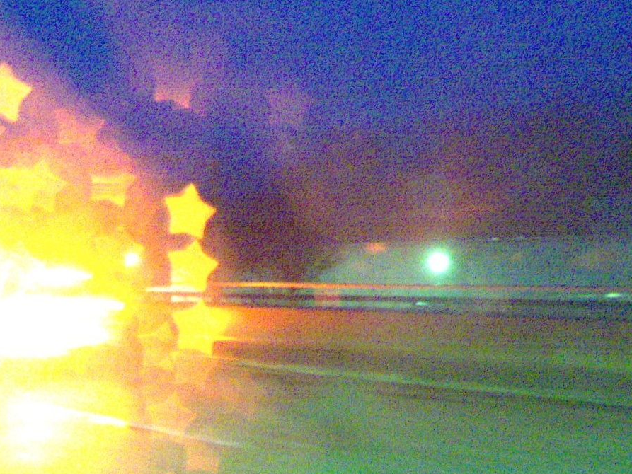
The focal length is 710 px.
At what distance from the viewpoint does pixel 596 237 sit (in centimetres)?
6398

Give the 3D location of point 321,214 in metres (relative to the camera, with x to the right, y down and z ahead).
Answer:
(0.24, -1.32, 42.75)

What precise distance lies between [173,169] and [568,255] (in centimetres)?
4799

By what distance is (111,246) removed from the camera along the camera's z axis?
53.0 meters

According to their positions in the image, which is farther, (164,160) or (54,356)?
(164,160)

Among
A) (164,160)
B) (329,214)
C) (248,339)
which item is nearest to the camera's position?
(248,339)

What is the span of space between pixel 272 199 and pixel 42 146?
21.8m

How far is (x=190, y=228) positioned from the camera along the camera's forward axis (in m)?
48.0

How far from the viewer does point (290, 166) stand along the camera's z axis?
42.7m

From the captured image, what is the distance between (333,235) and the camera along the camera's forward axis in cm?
4141

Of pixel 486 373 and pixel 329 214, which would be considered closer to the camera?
pixel 486 373

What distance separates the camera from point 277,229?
1590 inches

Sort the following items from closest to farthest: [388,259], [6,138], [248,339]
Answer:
[248,339]
[6,138]
[388,259]

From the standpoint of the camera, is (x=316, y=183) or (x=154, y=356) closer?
(x=154, y=356)

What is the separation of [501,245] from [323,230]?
25238 millimetres

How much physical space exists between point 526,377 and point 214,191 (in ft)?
66.9

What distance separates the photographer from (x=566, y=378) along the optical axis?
765 centimetres

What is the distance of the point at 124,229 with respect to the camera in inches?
2208

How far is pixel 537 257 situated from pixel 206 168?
44.2 metres

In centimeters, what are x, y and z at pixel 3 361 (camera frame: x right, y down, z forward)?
(-414, 161, 890)

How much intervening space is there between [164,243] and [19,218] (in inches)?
902

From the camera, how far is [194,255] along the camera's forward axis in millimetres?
46891

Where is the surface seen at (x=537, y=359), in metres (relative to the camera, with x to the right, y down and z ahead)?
(2.33, 1.28, 7.89)
